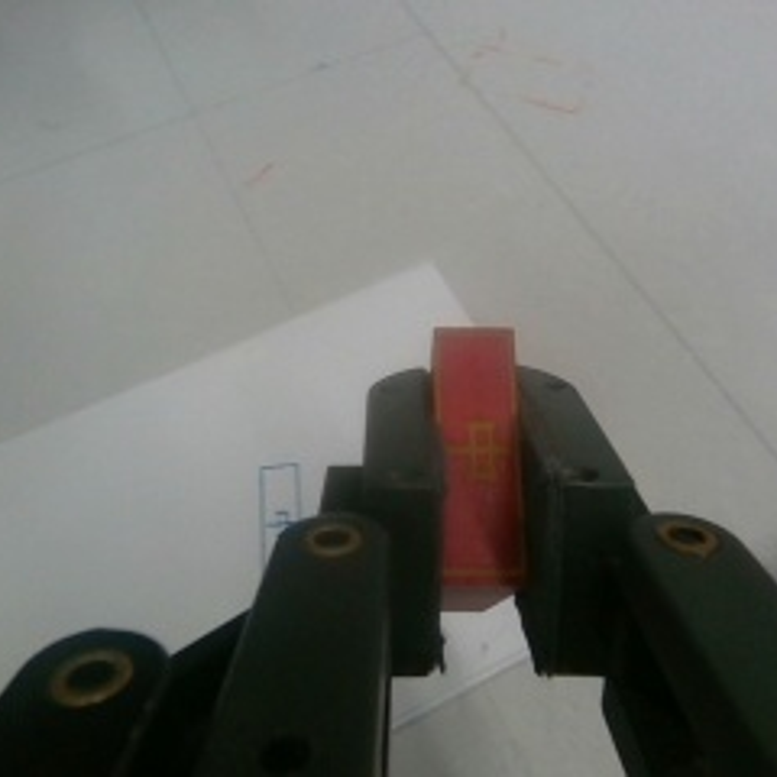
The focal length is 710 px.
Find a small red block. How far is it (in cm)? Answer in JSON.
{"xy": [480, 471], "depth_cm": 9.1}
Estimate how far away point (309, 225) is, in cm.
21.9
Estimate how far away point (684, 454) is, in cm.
17.5
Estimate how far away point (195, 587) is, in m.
0.164
